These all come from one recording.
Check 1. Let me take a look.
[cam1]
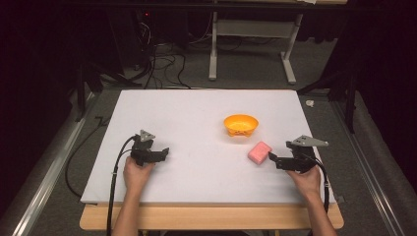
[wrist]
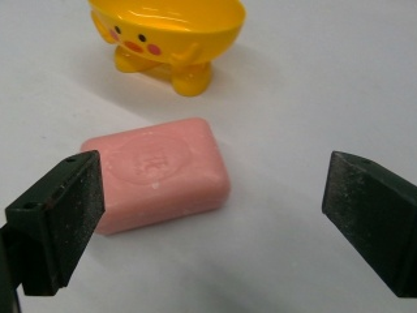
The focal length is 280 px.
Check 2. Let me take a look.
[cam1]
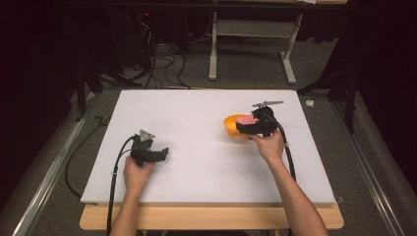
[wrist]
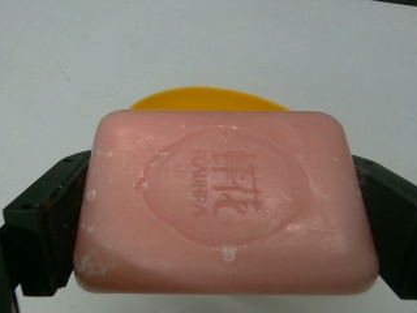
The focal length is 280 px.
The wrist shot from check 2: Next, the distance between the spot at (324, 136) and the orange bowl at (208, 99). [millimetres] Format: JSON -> {"value_mm": 96}
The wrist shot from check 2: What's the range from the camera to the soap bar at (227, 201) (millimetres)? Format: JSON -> {"value_mm": 72}
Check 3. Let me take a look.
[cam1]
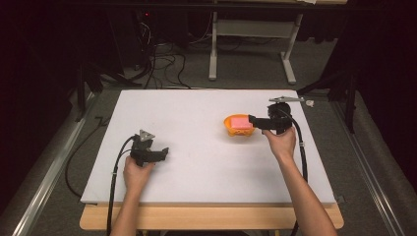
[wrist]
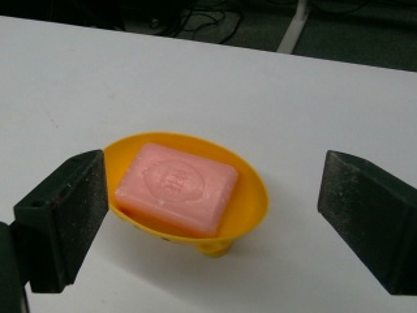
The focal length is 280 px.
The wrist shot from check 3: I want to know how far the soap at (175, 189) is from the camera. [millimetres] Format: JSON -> {"value_mm": 187}
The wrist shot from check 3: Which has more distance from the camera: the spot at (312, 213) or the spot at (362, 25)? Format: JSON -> {"value": "spot at (362, 25)"}
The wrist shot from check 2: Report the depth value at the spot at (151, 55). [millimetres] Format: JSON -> {"value_mm": 266}
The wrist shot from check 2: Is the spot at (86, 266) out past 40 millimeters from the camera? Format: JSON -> {"value": true}
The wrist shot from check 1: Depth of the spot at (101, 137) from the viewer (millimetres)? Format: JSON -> {"value_mm": 157}
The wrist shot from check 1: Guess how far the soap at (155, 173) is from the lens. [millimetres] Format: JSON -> {"value_mm": 143}
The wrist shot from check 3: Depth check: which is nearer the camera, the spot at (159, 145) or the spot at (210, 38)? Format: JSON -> {"value": "spot at (159, 145)"}
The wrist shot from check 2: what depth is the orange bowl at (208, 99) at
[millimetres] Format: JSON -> {"value_mm": 170}
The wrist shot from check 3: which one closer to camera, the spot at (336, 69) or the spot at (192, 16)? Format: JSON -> {"value": "spot at (336, 69)"}
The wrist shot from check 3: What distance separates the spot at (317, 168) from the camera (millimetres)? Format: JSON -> {"value_mm": 253}
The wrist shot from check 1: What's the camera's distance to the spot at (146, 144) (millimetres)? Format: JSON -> {"value_mm": 154}
